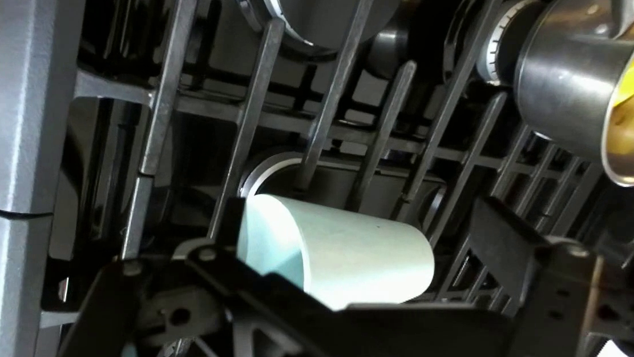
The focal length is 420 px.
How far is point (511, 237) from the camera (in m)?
0.13
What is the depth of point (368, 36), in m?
0.27
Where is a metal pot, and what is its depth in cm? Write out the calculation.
Pixel: (574, 64)
Endpoints: (515, 80), (623, 80)
Apparent size = 623 - 515 = 108 px
Actual size ≈ 7.5 cm
Distance from the camera = focal length * actual size / apparent size = 420 * 7.5 / 108 = 29.2 cm
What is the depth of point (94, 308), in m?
0.09
